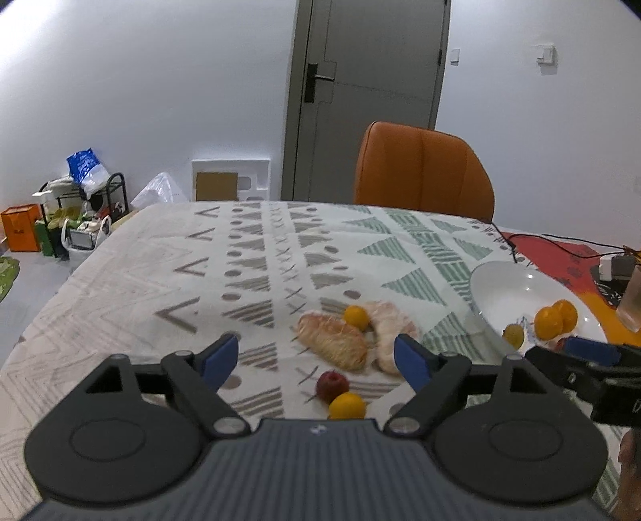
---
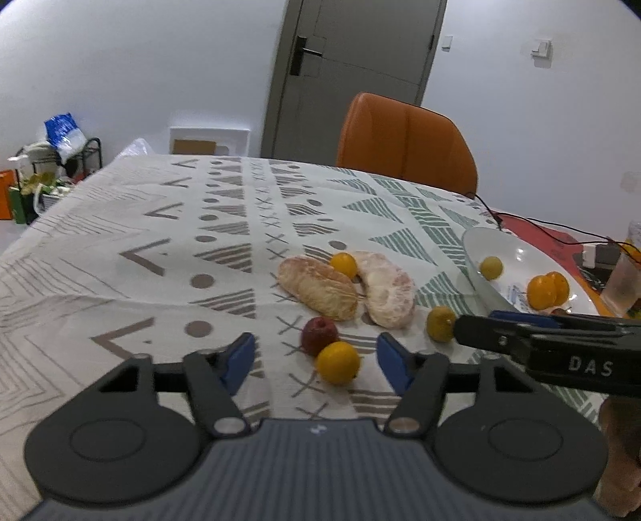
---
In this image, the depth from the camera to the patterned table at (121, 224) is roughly 24.8 centimeters.
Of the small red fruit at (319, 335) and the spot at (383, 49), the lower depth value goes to the small red fruit at (319, 335).
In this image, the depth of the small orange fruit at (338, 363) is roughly 16.1 centimeters.
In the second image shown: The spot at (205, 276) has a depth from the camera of 22.1 centimeters.
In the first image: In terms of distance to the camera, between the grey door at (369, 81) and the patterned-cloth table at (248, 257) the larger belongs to the grey door.
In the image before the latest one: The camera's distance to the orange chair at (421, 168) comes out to 79.7 centimeters.
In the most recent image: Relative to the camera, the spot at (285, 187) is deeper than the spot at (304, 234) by 9.5 centimeters.
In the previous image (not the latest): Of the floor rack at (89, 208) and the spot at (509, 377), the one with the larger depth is the floor rack at (89, 208).
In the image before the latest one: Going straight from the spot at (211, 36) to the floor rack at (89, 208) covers 122.7 centimeters.
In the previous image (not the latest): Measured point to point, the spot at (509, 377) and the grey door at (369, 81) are 174.3 centimeters apart.
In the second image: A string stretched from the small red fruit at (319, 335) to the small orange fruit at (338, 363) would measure 2.3 centimeters.
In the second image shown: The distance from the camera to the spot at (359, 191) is 42.6 centimeters.
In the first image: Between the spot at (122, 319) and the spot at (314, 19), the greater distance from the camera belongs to the spot at (314, 19).
